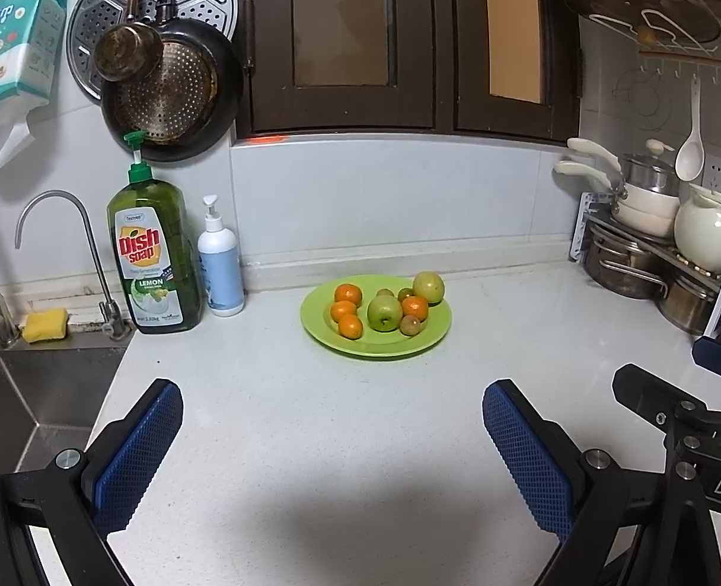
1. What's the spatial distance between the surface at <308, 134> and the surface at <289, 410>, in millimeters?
451 mm
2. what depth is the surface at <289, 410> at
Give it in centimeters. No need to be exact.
Around 39 cm.
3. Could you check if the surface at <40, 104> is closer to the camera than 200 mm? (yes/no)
No.
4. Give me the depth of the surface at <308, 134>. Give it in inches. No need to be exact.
It's about 23 in away.
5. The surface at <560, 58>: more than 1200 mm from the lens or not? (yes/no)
No.
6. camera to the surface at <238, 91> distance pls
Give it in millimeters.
Somewhere near 458 mm.
